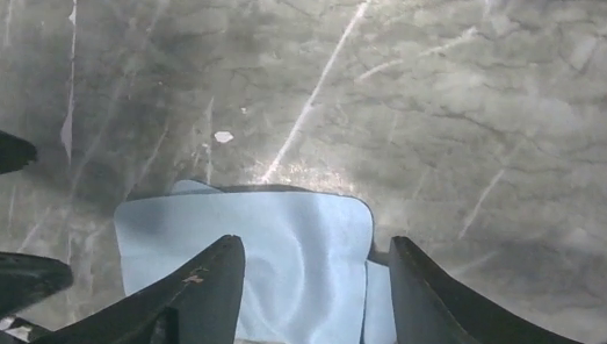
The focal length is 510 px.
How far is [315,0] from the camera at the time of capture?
0.19 metres

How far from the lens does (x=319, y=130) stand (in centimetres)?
20.1

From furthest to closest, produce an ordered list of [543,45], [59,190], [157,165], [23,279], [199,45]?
1. [59,190]
2. [157,165]
3. [199,45]
4. [23,279]
5. [543,45]

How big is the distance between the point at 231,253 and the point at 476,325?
70 millimetres

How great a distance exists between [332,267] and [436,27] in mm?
102

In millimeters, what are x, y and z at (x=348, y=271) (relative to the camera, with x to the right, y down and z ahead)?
(19, 40, 203)

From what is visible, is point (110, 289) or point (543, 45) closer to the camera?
point (543, 45)

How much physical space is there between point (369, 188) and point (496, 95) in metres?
0.06

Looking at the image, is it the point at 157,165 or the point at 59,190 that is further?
the point at 59,190

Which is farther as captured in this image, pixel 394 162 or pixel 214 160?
pixel 214 160

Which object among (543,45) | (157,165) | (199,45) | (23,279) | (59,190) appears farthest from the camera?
(59,190)

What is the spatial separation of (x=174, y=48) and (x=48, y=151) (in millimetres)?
93

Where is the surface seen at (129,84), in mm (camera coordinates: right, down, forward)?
(-78, -39, 233)

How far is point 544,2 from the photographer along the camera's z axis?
16.2 cm

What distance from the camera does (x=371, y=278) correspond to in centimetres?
20.1

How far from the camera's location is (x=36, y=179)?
0.27 metres

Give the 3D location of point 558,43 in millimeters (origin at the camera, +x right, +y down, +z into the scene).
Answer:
(85, -43, 163)

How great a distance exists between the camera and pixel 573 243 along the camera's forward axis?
17.2 cm

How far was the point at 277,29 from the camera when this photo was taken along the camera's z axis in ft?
0.66

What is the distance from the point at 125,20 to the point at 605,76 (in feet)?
0.63

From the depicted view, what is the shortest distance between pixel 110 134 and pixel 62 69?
0.130 ft

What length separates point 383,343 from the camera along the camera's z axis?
0.21 m

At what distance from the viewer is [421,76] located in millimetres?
182
